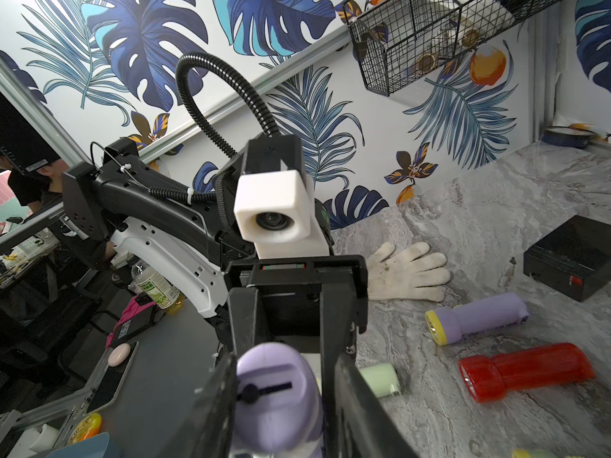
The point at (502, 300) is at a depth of 14.7 inches.
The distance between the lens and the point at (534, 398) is 12.4 inches.
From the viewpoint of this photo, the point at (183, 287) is 15.5 inches away.
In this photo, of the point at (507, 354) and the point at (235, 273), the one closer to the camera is the point at (235, 273).
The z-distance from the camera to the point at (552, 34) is 22.6 inches.
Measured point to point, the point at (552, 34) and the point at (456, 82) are 7.4 inches apart.
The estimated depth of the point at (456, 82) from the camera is 24.3 inches.
